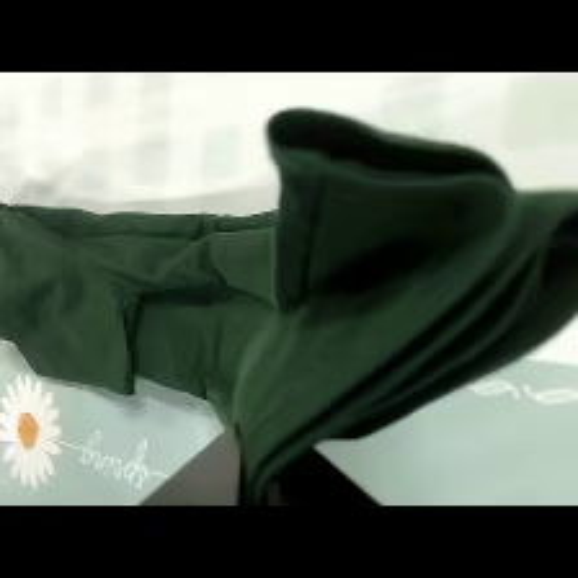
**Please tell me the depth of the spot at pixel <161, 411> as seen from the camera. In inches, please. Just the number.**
19.0

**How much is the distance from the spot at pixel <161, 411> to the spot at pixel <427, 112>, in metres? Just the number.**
0.298

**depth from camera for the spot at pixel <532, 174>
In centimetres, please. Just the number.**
31.0

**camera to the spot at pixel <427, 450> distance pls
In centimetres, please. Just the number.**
36.4

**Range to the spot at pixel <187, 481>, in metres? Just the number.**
0.145

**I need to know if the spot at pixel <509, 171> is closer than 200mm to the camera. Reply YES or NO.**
NO.

